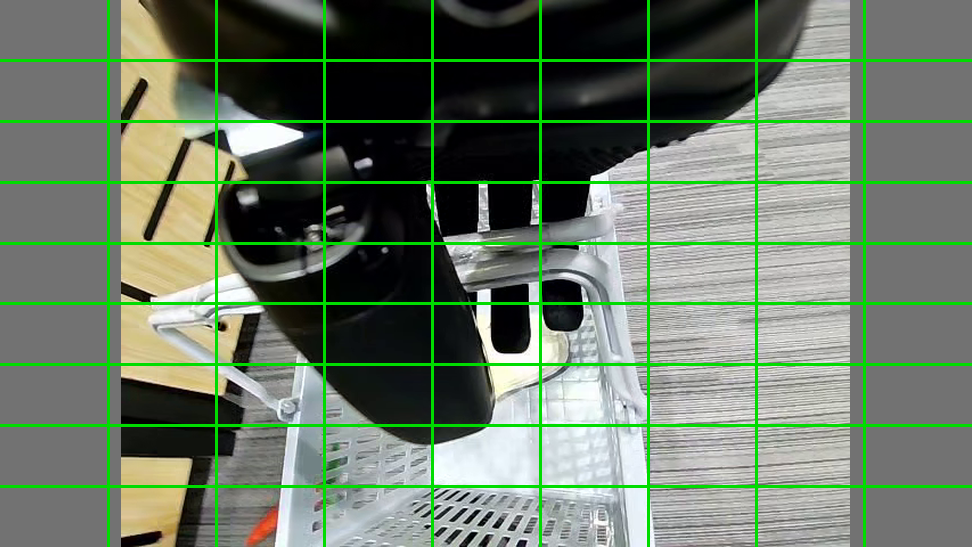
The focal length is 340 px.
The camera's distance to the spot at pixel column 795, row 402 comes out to 53.9 centimeters.
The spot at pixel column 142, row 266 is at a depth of 50.3 centimeters.
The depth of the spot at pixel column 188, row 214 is 58.9 centimeters.
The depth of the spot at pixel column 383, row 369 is 6.8 centimeters.
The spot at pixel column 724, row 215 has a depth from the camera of 70.2 centimeters.
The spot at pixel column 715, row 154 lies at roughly 77.4 centimeters from the camera.
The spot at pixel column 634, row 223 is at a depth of 72.5 centimeters.
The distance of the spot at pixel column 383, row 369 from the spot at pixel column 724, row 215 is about 82.6 centimeters.
